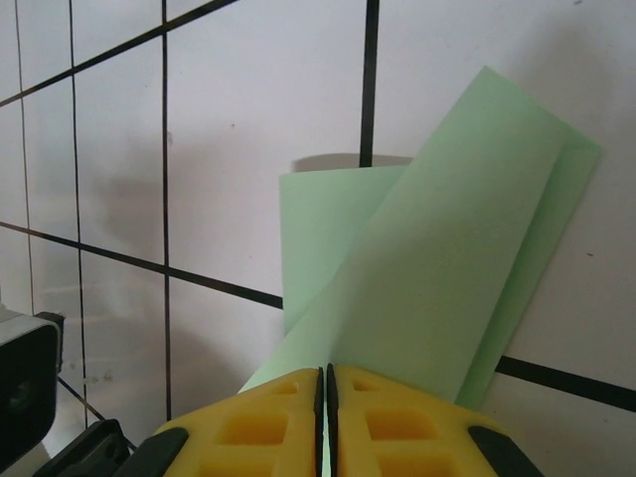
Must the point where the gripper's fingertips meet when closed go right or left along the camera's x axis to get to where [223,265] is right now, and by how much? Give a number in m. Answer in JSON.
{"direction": "left", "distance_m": 0.037}

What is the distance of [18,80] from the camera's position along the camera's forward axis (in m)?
0.285

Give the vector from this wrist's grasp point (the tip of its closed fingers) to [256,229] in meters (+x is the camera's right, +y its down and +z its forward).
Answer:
(-0.022, -0.039, 0.038)

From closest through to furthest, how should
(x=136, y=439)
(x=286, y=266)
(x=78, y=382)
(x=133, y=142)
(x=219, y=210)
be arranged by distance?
(x=286, y=266)
(x=219, y=210)
(x=133, y=142)
(x=136, y=439)
(x=78, y=382)

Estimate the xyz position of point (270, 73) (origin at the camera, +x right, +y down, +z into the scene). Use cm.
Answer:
(-1.5, -5.3, 12.2)

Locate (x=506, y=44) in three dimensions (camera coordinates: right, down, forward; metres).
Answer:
(0.038, -0.040, 0.079)

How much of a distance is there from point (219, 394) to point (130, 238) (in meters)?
0.089

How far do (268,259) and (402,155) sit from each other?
0.056 m

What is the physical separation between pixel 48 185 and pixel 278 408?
0.874ft

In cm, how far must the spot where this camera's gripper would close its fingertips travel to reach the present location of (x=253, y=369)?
5.1

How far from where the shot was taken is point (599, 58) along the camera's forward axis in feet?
0.228

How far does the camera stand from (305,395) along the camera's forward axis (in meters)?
0.074

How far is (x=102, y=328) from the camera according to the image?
0.717 ft

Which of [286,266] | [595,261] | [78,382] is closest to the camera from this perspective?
[595,261]

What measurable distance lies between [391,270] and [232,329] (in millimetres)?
79

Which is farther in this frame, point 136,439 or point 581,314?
point 136,439

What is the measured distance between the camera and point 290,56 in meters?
0.116

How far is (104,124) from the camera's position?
0.199m

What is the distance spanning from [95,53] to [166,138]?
84mm

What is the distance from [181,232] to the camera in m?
0.160

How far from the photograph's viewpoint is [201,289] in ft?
0.506

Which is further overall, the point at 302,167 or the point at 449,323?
the point at 302,167

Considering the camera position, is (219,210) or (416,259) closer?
(416,259)

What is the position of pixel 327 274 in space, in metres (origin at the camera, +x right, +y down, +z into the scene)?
(0.003, 0.009, 0.107)

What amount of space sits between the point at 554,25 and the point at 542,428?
80 mm

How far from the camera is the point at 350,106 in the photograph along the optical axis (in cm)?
10.4

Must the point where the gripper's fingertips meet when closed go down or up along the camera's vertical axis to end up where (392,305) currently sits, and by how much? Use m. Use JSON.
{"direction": "up", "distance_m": 0.021}
